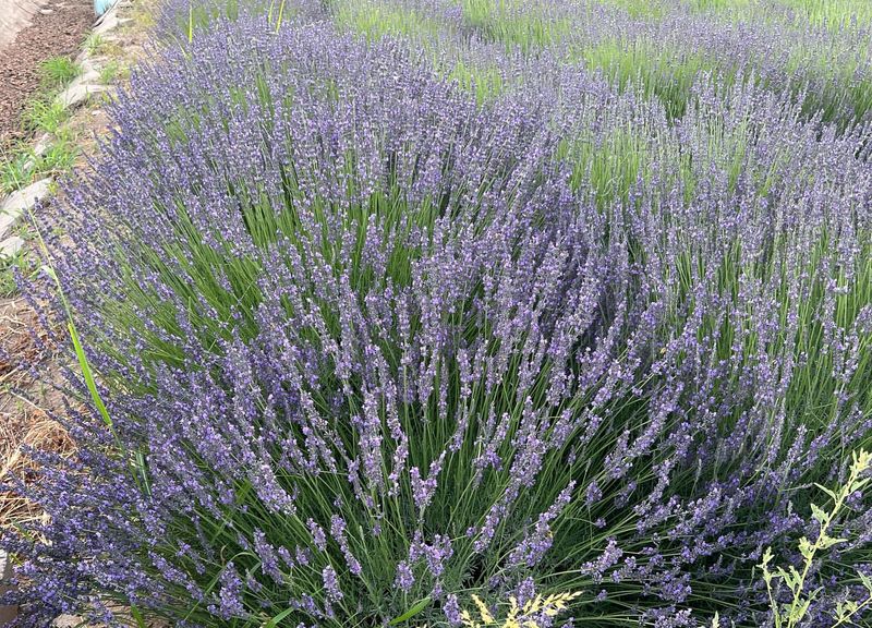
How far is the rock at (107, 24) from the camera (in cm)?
718.0
